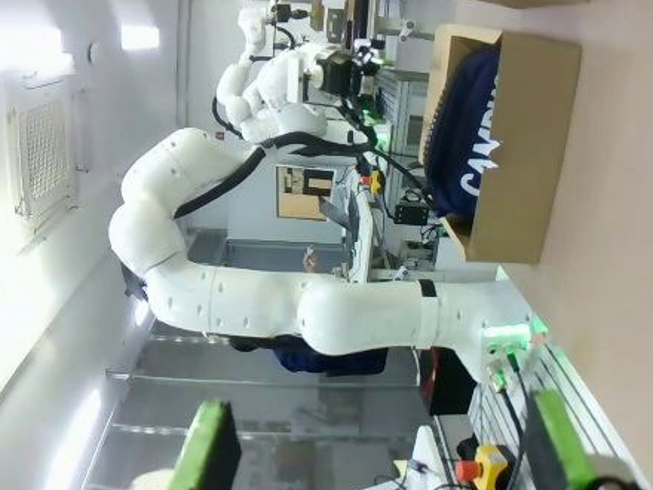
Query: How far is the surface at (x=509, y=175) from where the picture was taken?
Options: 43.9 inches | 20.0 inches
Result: 20.0 inches
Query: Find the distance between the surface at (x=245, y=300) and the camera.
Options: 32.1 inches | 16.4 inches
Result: 32.1 inches
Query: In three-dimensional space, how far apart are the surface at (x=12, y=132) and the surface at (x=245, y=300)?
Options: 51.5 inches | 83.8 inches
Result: 83.8 inches
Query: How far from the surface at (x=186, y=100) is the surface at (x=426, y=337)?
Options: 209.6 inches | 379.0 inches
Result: 209.6 inches
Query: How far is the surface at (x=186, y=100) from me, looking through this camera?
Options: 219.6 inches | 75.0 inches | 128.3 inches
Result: 219.6 inches
